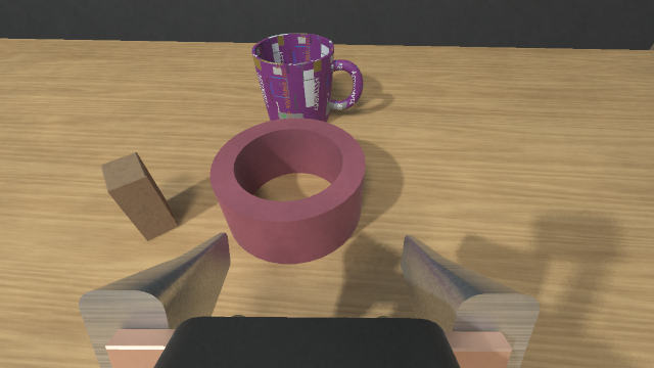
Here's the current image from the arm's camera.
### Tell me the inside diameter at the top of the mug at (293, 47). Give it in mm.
73mm

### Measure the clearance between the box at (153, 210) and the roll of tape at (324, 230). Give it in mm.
37mm

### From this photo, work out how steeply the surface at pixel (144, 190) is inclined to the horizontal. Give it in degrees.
90 deg

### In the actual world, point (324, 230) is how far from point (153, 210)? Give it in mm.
121mm

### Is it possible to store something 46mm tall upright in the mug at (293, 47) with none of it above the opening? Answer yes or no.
yes

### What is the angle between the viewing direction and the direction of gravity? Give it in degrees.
44 deg

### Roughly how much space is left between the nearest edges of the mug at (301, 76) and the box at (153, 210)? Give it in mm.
126mm

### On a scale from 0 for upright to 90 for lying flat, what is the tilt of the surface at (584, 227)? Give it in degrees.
90 deg

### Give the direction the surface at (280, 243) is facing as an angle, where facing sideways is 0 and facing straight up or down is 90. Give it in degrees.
0 deg

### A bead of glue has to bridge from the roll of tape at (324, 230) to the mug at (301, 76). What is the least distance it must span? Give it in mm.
42mm

